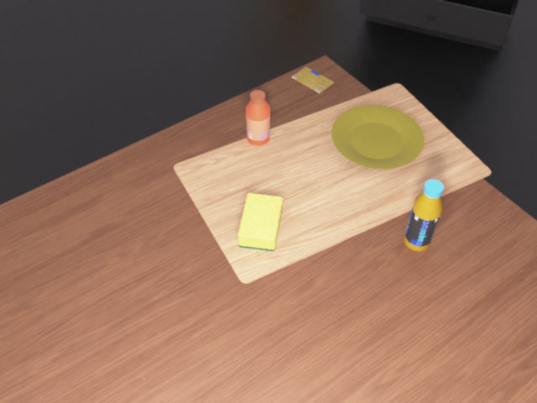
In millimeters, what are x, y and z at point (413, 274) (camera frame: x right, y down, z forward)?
(254, 129, 1072)

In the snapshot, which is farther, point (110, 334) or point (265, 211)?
point (265, 211)

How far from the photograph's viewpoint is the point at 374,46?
9.430 ft

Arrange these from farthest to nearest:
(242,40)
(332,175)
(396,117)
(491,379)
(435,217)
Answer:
(242,40)
(396,117)
(332,175)
(435,217)
(491,379)

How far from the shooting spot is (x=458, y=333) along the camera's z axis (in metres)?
0.999

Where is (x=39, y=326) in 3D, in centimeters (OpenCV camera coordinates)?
(-37.7, 20.5, 100.6)

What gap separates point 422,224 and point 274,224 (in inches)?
10.12

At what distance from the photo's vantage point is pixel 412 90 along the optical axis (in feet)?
8.764

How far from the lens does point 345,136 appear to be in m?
1.282

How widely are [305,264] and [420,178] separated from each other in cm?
31.3

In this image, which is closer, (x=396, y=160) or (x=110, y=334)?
(x=110, y=334)

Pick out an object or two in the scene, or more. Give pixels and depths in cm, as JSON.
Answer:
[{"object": "bottle", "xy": [258, 119], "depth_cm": 121.9}]

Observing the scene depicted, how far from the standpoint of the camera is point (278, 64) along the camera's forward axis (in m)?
2.786

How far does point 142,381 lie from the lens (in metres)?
0.945

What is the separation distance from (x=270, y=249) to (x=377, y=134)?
14.80 inches

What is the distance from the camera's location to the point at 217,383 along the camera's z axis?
0.943 m

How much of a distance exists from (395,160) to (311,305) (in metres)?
0.374

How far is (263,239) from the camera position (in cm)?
107.8
